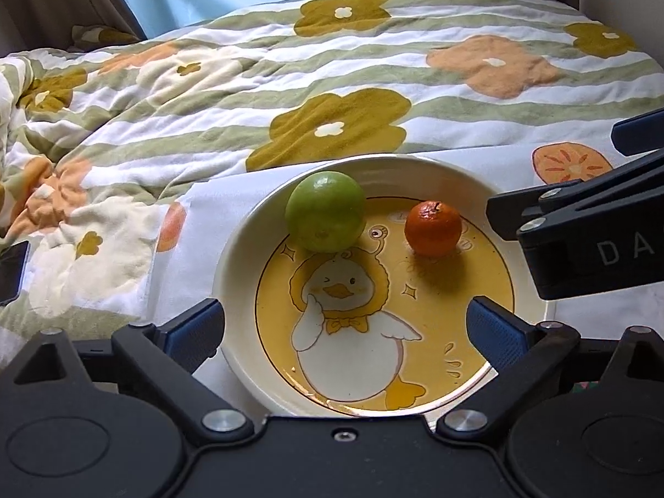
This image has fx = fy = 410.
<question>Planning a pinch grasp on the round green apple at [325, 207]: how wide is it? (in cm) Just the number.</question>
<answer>4.8</answer>
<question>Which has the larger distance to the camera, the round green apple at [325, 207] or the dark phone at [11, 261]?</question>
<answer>dark phone</answer>
